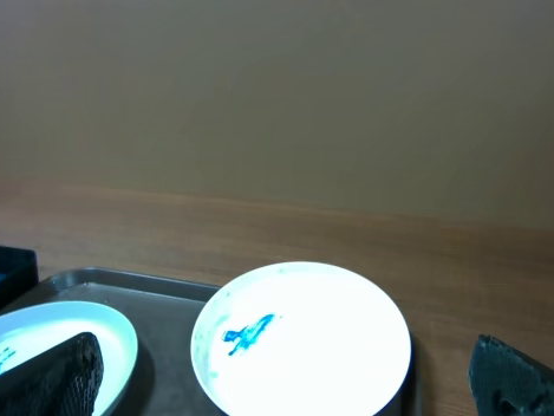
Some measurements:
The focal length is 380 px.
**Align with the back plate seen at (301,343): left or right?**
I'd say right.

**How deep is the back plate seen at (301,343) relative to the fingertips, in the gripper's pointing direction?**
About 190 millimeters.

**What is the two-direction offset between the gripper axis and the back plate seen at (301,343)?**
Go 13 millimeters right and 177 millimeters down.

